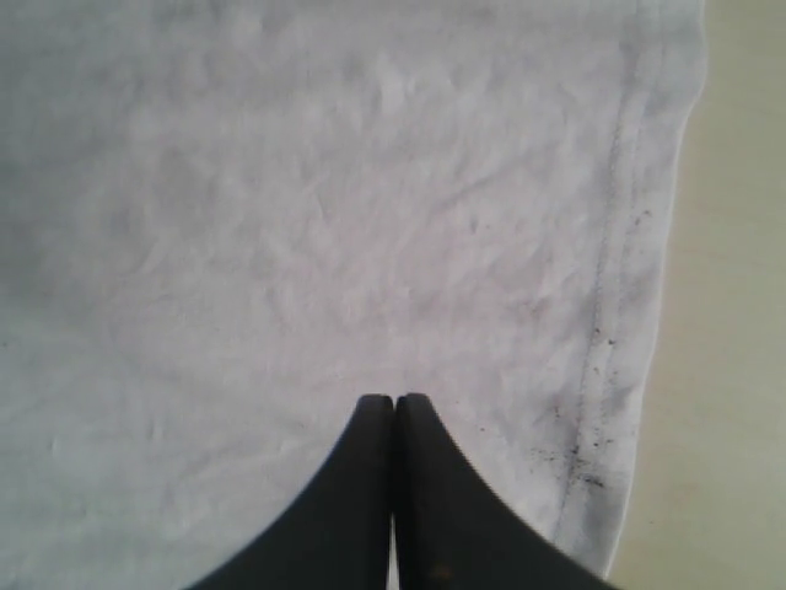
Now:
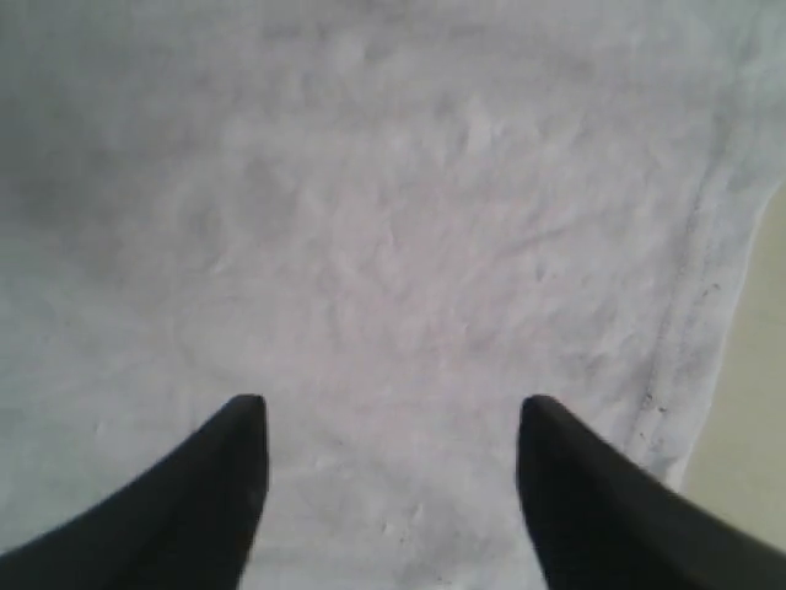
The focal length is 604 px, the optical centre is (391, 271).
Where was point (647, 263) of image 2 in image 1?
[577, 200]
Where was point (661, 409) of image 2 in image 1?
[610, 342]
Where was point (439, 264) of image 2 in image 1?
[372, 231]
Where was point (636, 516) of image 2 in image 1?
on the gripper
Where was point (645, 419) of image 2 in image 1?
[596, 354]
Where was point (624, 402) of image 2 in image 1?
[574, 340]
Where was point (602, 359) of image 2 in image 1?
[546, 302]
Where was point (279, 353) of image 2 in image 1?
[224, 344]
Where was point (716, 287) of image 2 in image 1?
[647, 213]
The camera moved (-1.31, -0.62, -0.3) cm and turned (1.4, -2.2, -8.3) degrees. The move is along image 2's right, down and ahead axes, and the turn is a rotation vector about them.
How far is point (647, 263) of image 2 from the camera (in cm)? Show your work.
In image 1: (577, 200)
Lens distortion: small
With the camera's turn undone = (577, 200) rotated by (-1.4, 2.2, 8.3) degrees = (610, 244)
Shift in x = 610 - 647 = -37 px
Pixels from centre = 610 - 391 = 219 px
Depth = (focal length · move right - pixels from centre · move ahead) / shift = (604 · (-1.31) - 219 · (-0.3)) / (-37) = (-791.24 - (-65.7)) / (-37) = -725.54 / (-37) = 19.6 cm
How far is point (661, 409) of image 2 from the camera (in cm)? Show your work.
In image 1: (610, 342)
Lens distortion: small
With the camera's turn undone = (610, 342) rotated by (-1.4, 2.2, 8.3) degrees = (624, 391)
Shift in x = 624 - 661 = -37 px
Pixels from centre = 624 - 391 = 233 px
Depth = (focal length · move right - pixels from centre · move ahead) / shift = (604 · (-1.31) - 233 · (-0.3)) / (-37) = (-791.24 - (-69.9)) / (-37) = -721.34 / (-37) = 19.5 cm
